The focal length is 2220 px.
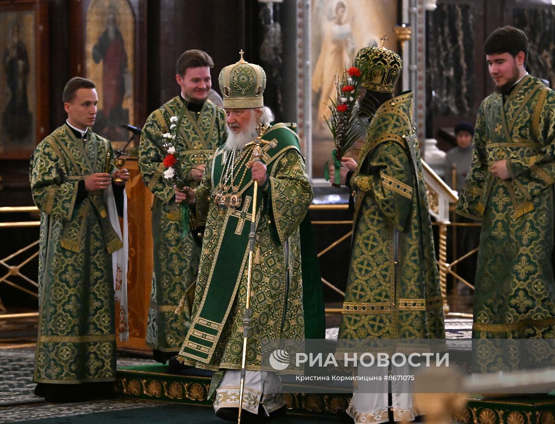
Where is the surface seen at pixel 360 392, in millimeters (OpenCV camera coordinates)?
(403, 875, 10743)

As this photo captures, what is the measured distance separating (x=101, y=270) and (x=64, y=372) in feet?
2.28

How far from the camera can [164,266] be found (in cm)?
1347

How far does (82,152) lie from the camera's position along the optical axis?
12.8m

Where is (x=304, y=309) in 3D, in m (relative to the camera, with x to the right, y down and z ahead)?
(0.14, 0.51, 11.55)

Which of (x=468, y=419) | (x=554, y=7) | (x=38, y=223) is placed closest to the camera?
(x=468, y=419)

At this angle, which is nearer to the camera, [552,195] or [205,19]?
[552,195]

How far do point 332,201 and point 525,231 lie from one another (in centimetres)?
1101

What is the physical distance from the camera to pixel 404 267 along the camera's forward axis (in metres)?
10.7

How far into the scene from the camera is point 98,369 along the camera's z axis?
1272cm

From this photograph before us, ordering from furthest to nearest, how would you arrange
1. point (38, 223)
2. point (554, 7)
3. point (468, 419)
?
point (554, 7) > point (38, 223) > point (468, 419)

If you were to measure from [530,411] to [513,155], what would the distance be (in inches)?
54.8

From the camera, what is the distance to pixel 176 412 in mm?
12010

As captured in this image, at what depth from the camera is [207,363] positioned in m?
10.9

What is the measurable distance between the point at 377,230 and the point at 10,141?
11333 mm

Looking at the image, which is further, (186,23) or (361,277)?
(186,23)

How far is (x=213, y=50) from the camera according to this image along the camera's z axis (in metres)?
22.9

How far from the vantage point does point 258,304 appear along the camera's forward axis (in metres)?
10.9

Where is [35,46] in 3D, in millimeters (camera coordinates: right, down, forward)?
(-2338, -1600, 21424)

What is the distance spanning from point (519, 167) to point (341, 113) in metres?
0.91

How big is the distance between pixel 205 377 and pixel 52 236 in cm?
123

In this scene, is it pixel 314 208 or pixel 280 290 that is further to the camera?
pixel 314 208

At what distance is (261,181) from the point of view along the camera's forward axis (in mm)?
10758
